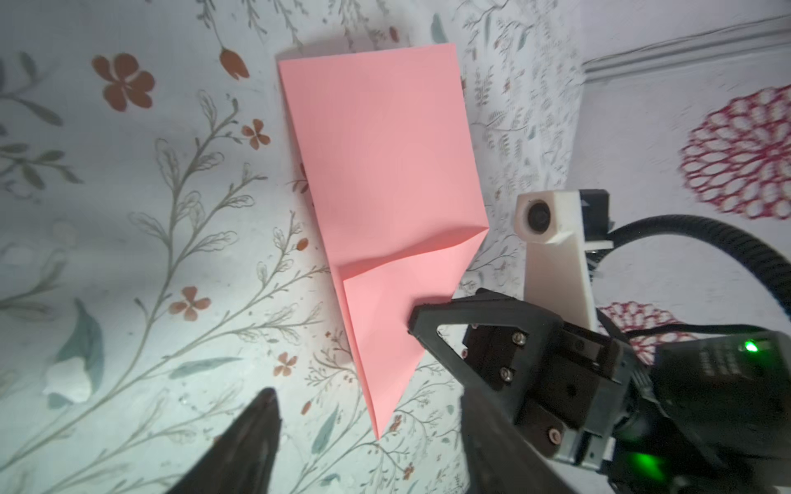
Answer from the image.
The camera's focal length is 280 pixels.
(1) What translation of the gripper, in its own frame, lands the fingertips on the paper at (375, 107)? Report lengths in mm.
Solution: Right by 3 millimeters, up by 83 millimeters, forward by 95 millimeters.
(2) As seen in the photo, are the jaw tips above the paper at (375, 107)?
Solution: No.
